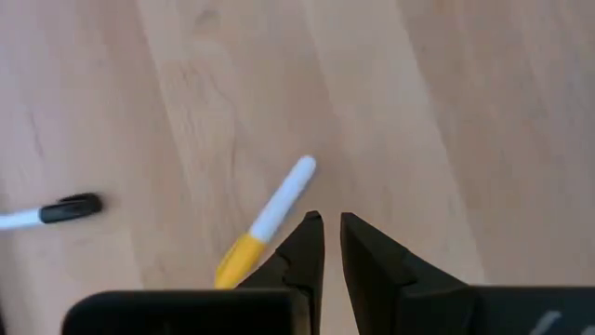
the white cap lateral side: left
the black-capped white marker separation from fingertips: 18 cm
the white cap camera range: 17 cm
